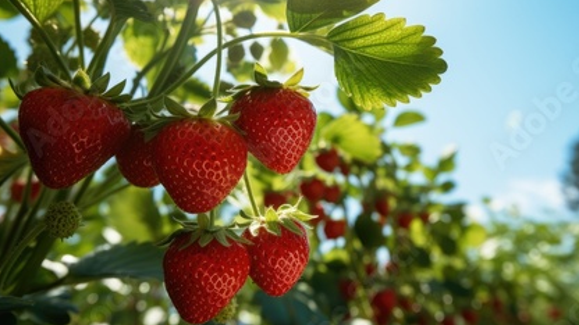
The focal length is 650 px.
the leaf stem at (180, 40) depth from viewpoint:
22.8 centimetres
range to the strawberry stem at (219, 43):
21.5 centimetres
sensor-to-strawberry calyx at (205, 234) distance:
22.0 centimetres
depth of the green leaf at (384, 60):
22.1 centimetres
more distant of the red strawberry at (68, 134) / point (260, 238):
Point (260, 238)
range to point (390, 25):
21.3 centimetres
point (329, 36) distance from lens:
22.1 centimetres
measured depth of point (260, 271):
22.5 centimetres
